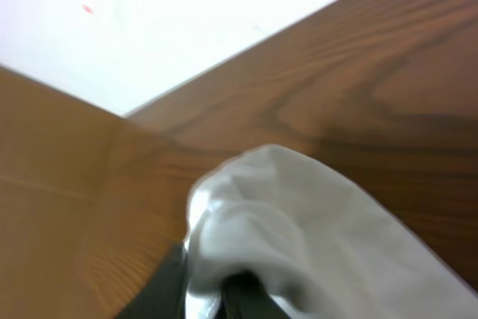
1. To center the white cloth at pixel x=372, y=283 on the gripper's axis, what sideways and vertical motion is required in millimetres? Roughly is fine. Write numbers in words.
Eighty-four millimetres to the right; forty-five millimetres down.
